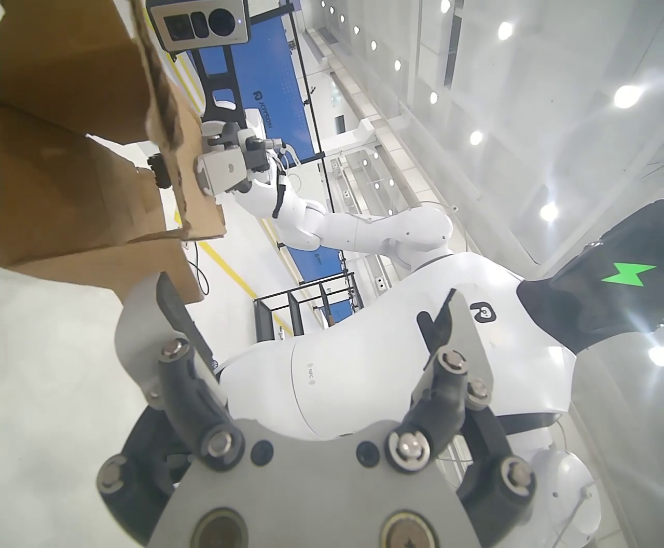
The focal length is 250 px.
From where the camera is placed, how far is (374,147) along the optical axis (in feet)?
19.59

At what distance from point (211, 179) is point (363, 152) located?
6.88 meters

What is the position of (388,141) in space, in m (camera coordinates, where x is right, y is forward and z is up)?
(1.645, 5.607, 3.139)

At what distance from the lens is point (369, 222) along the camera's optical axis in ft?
1.79

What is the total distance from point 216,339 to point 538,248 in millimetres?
4676

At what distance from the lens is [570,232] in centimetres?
319.4

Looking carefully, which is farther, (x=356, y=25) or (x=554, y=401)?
(x=356, y=25)

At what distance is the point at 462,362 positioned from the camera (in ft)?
0.26

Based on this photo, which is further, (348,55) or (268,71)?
(348,55)

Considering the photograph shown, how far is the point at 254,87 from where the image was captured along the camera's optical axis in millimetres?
2436

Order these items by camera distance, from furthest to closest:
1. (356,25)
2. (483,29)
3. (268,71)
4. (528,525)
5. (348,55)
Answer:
(348,55)
(356,25)
(483,29)
(268,71)
(528,525)

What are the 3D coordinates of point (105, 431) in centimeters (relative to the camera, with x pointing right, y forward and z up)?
(-26.6, 29.0, -19.1)

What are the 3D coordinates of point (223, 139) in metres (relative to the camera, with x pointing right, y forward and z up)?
(-0.063, 0.164, 0.094)

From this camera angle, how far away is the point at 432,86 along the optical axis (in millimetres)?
4349

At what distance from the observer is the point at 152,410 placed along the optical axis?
7.3 cm

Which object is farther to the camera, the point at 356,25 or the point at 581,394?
the point at 356,25

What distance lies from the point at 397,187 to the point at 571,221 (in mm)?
3366

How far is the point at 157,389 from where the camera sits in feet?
0.25

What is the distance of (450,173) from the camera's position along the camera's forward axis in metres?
4.71

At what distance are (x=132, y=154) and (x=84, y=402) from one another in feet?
1.51

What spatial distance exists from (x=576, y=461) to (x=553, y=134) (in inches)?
170.65

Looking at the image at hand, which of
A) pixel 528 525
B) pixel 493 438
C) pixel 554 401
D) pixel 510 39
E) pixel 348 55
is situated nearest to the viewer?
pixel 493 438

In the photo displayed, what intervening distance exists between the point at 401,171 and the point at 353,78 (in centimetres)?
289.1
